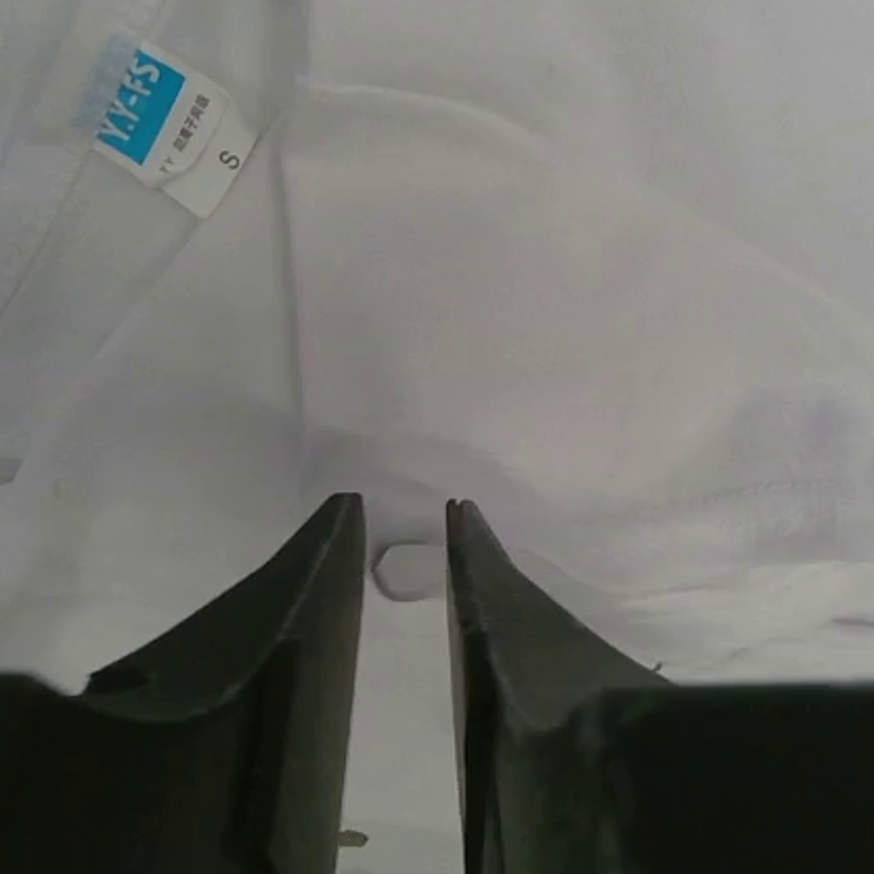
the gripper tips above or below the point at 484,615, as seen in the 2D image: Above.
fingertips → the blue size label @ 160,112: 9 centimetres.
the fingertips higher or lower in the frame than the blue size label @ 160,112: Lower.
